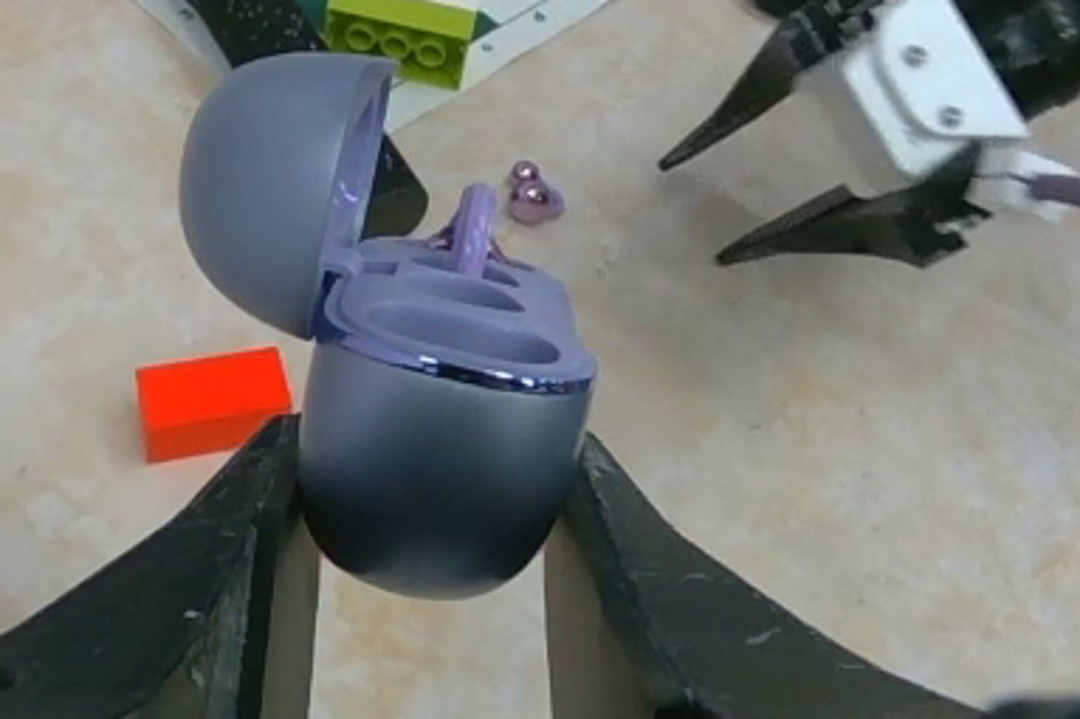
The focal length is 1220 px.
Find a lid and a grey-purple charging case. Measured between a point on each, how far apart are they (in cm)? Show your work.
Lid: at (277, 190), depth ~ 10.8 cm
Grey-purple charging case: at (438, 429), depth ~ 10.7 cm
Offset in the image plane ~ 2.5 cm
Depth offset = 10.8 - 10.7 = 0.1 cm
Straight-line distance = sqrt(offset in the image plane**2 + depth offset**2) = sqrt(2.5**2 + 0.1**2) = 2.5 cm
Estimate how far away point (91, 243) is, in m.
0.48
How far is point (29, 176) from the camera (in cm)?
49.2
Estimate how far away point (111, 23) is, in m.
0.55
